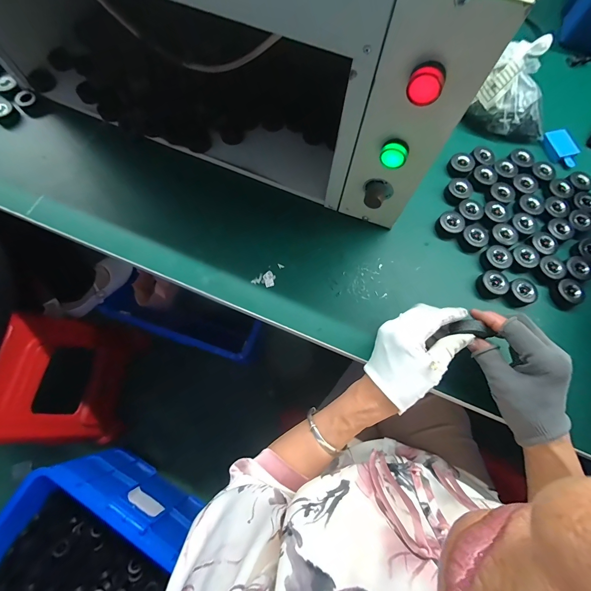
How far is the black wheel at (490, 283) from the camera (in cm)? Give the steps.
Edges: (475, 284), (509, 284)
Physical span ≈ 4.9 cm
Span in pixels = 509 − 475 = 34 px
Focal length ≈ 300 px
Distance from the camera = focal length × physical span / span in pixels = 300 × 4.9 / 34 = 43.2 cm
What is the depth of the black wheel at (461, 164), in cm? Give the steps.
Edges: (447, 164), (476, 164)
Physical span ≈ 4.7 cm
Span in pixels = 476 − 447 = 29 px
Distance from the camera = focal length × physical span / span in pixels = 300 × 4.7 / 29 = 48.6 cm
